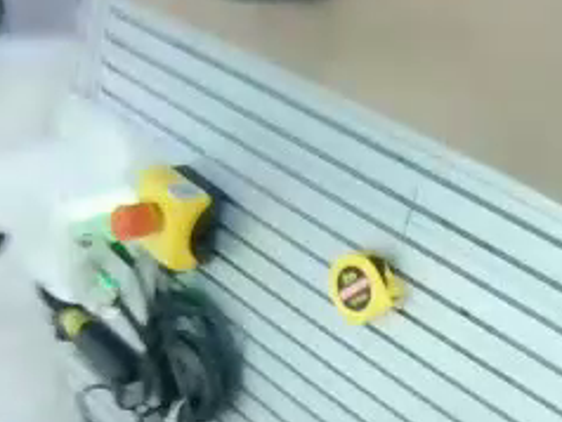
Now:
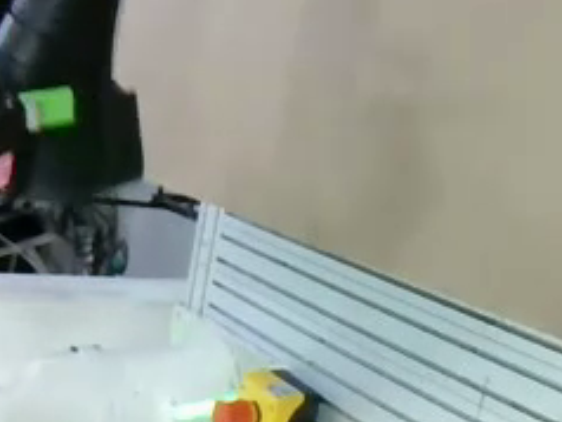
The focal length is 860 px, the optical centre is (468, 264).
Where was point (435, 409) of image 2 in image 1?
[355, 218]
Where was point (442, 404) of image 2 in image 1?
[363, 214]
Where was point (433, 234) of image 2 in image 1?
[373, 47]
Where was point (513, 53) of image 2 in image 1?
out of view
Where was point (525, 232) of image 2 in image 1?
[486, 56]
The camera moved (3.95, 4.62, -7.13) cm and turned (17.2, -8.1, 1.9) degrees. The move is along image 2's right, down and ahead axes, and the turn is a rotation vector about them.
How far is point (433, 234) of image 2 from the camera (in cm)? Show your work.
In image 1: (373, 47)
Lens distortion: too large to triangulate
Depth by eye: about 59.9 cm
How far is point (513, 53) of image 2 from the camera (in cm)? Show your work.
In image 1: out of view, so can't triangulate
Depth by eye: about 55.4 cm
